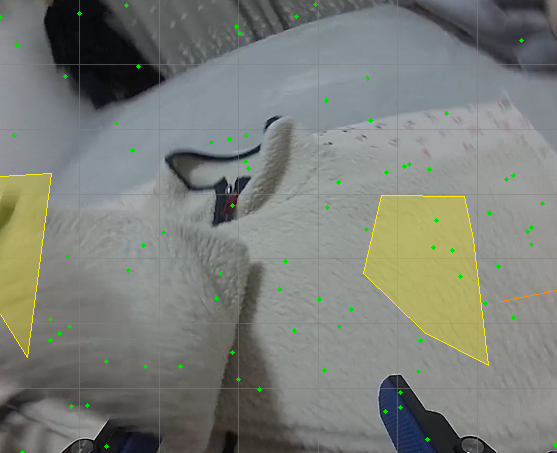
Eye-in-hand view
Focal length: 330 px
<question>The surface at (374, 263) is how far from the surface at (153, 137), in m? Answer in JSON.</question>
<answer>{"estimate_m": 0.676}</answer>
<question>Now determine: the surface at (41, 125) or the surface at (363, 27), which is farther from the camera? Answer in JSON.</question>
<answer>{"estimate": "surface at (41, 125)"}</answer>
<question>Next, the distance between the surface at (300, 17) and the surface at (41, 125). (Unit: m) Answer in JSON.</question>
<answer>{"estimate_m": 1.708}</answer>
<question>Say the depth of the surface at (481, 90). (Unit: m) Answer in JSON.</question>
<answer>{"estimate_m": 0.353}</answer>
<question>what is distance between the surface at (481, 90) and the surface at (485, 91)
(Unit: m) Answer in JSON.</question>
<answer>{"estimate_m": 0.006}</answer>
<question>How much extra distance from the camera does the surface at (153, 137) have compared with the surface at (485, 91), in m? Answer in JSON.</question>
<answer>{"estimate_m": 0.377}</answer>
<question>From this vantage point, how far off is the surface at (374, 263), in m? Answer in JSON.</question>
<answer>{"estimate_m": 0.198}</answer>
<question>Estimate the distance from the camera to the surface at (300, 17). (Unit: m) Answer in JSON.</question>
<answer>{"estimate_m": 1.788}</answer>
